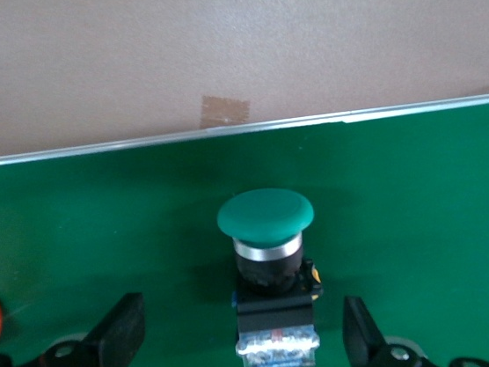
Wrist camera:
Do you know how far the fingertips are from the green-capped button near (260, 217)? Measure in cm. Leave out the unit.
5.0

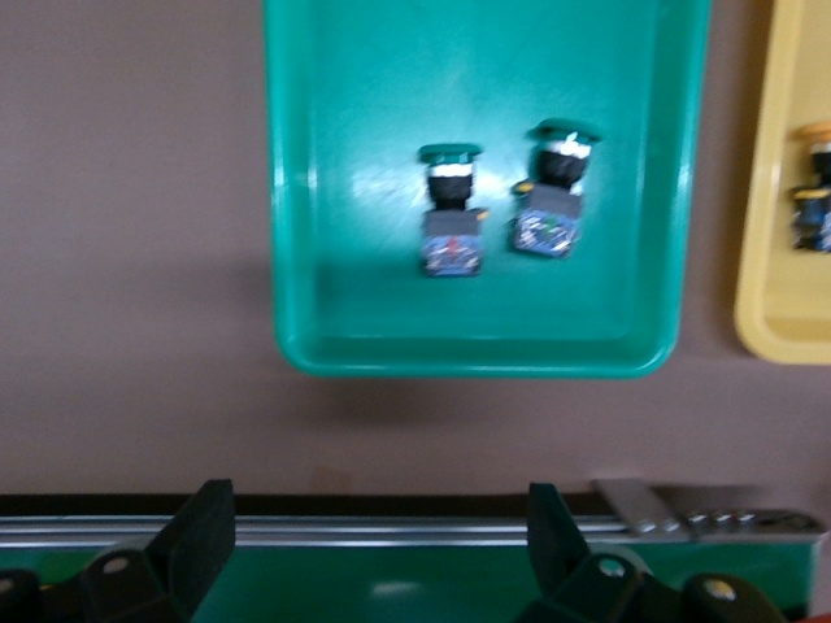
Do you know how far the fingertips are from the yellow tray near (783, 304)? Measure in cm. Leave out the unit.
31.5

